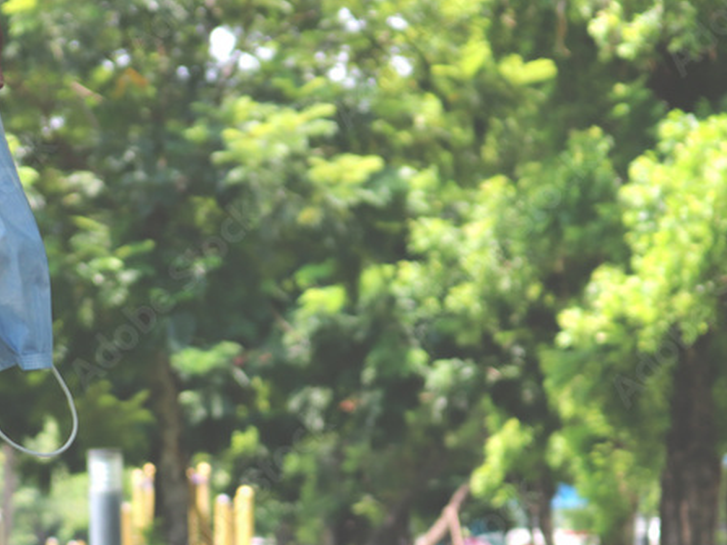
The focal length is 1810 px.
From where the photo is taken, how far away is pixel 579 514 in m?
33.8

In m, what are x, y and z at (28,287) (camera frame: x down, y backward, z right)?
(0.02, -2.68, -0.50)

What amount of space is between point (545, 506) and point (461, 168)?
25560 millimetres

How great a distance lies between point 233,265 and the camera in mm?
16664

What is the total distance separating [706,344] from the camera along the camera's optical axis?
76.2 feet

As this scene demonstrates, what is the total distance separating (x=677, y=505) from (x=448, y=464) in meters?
17.5

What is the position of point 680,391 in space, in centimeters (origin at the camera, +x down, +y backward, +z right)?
(155, -2366, 413)

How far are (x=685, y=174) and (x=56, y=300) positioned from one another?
7.22m

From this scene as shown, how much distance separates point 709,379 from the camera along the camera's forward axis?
23515 millimetres

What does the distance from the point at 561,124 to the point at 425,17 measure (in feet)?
14.7

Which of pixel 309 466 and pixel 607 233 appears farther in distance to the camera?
pixel 309 466

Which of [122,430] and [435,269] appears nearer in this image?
[122,430]

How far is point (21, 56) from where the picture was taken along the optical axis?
1501 centimetres

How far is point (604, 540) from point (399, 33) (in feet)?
55.2

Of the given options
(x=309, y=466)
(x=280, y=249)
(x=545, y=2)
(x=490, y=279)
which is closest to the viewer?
(x=280, y=249)

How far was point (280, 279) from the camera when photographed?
20842mm

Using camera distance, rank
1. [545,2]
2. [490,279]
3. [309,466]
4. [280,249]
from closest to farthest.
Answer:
[280,249] < [545,2] < [490,279] < [309,466]

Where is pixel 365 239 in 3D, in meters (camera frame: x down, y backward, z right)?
(-0.30, -16.76, 0.01)

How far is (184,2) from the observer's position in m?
16.6

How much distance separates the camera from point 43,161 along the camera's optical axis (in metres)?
15.7

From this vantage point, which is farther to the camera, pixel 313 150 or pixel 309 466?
pixel 309 466

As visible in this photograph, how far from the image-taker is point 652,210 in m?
19.6

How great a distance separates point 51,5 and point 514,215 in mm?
10637
